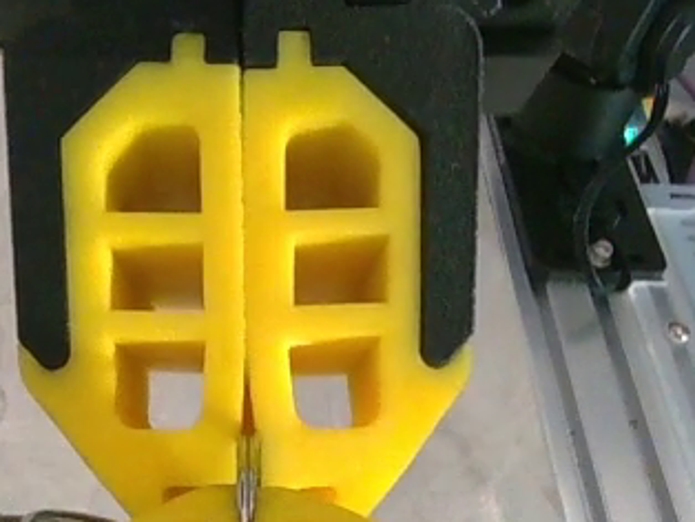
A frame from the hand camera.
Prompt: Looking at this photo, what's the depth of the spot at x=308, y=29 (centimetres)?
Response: 9.3 cm

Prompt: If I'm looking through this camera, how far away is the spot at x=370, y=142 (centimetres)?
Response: 9.4 cm

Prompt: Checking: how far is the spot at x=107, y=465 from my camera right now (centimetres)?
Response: 9.4 cm

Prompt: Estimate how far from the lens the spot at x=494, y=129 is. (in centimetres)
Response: 50.8 cm

